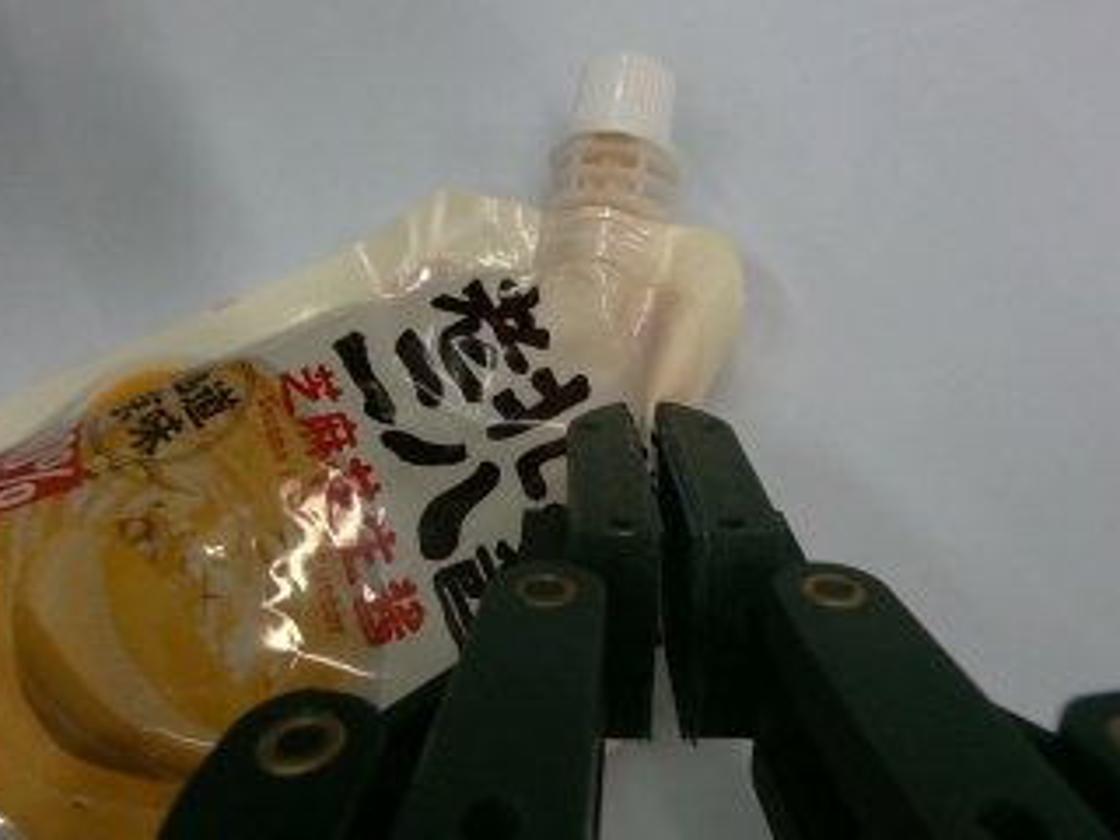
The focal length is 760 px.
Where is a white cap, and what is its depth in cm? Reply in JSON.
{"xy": [617, 89], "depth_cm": 12.7}
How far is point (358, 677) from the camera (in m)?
0.095
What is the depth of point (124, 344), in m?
0.136
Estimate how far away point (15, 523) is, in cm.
10.3
